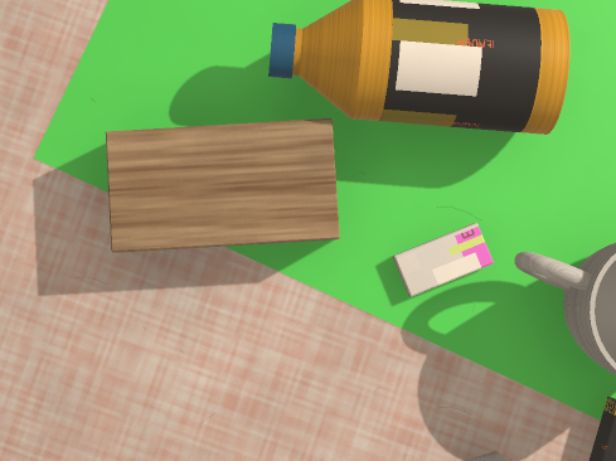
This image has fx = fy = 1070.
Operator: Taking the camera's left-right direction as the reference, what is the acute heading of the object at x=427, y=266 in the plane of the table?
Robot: ~22 degrees
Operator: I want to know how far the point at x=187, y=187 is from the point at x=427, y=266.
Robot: ~14.5 cm
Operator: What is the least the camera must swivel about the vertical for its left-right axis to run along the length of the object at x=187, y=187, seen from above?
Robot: ~4 degrees
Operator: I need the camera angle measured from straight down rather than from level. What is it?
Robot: ~3 degrees
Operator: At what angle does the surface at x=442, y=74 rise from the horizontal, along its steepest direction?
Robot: ~21 degrees
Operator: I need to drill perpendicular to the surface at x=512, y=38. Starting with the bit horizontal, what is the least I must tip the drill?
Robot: ~73 degrees
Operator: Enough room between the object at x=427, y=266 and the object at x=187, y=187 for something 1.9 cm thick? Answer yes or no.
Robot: yes
